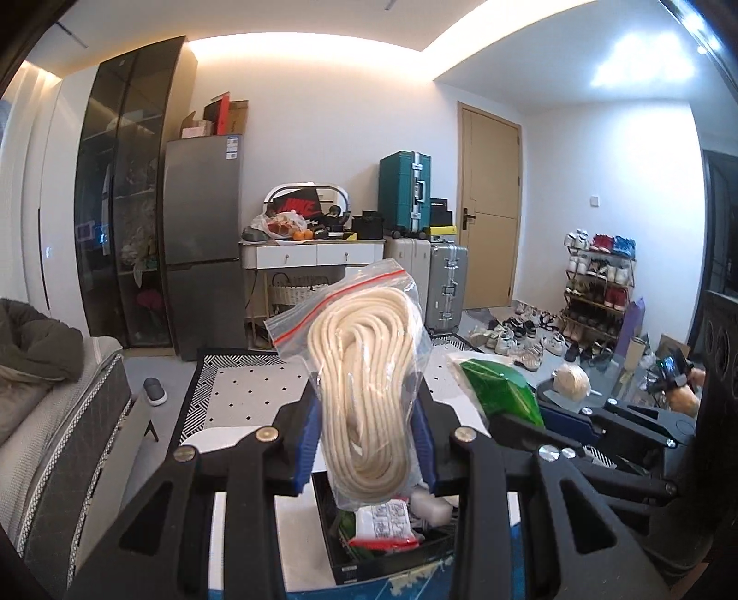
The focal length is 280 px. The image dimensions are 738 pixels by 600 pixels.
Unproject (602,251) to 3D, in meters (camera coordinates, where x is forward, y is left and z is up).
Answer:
(1.635, -1.867, 0.438)

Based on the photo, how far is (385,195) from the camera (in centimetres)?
201.5

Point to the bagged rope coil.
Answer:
(365, 398)

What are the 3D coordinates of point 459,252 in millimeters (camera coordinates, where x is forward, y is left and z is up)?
(2013, -692, 405)

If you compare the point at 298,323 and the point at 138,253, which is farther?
the point at 138,253

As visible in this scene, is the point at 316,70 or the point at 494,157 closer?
the point at 316,70

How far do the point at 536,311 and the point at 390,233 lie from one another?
1.668 metres

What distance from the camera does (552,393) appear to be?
715 mm

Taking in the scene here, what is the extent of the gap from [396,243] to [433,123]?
4.201 feet

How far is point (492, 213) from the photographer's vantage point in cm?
254.8

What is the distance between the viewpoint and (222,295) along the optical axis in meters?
1.566

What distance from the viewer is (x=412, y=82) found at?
1.905 metres

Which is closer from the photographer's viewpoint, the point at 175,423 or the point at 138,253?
the point at 175,423

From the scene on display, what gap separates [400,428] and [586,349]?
8.132ft

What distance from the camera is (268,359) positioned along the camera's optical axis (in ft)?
5.611

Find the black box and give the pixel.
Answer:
(387, 553)

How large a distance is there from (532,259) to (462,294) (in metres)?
1.220

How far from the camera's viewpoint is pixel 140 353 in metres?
1.523

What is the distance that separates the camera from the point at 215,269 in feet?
4.929
